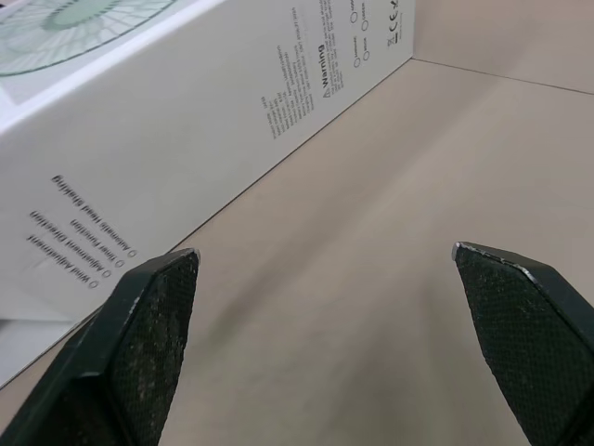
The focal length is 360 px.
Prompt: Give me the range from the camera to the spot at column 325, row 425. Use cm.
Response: around 11.6 cm

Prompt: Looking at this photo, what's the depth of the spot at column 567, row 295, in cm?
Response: around 6.5 cm

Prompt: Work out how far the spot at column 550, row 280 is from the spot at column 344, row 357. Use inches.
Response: around 3.0 in

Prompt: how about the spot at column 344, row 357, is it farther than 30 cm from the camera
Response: nope

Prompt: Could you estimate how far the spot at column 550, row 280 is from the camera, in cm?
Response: around 6.9 cm

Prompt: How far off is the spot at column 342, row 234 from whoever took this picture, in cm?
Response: around 16.5 cm

